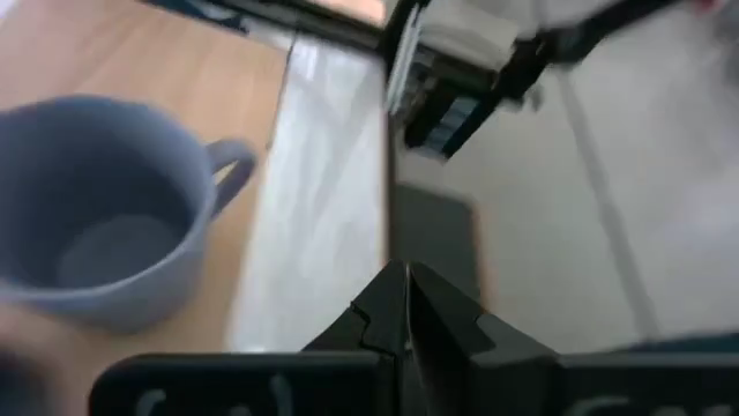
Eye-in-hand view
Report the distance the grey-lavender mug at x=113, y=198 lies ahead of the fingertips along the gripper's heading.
Around 4.2 in forward.

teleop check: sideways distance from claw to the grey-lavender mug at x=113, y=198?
Around 6.3 in left.

